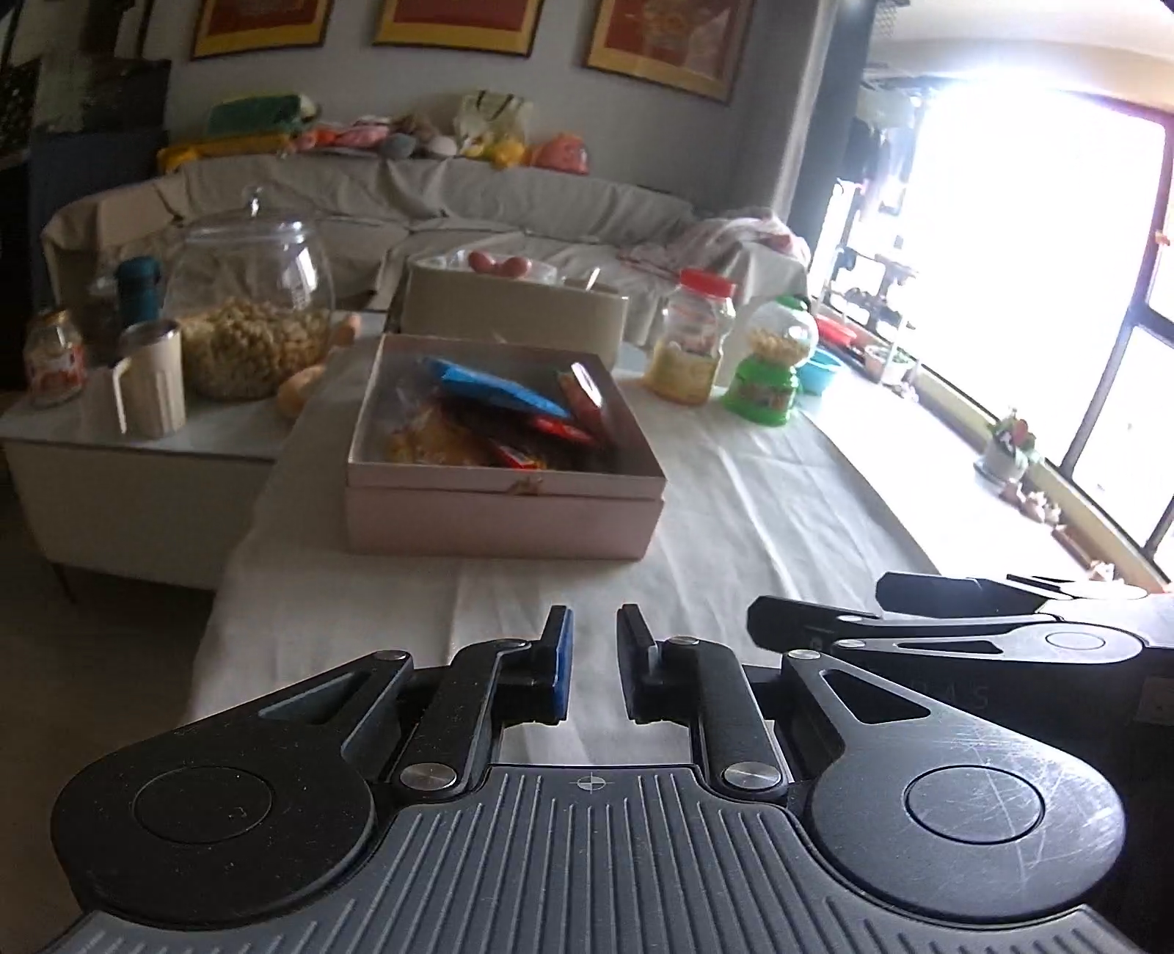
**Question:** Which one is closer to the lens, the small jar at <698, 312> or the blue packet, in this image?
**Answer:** the blue packet

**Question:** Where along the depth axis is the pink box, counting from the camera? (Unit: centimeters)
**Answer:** roughly 30.9 centimeters

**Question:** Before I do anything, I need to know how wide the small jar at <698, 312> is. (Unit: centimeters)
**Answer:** roughly 6.8 centimeters

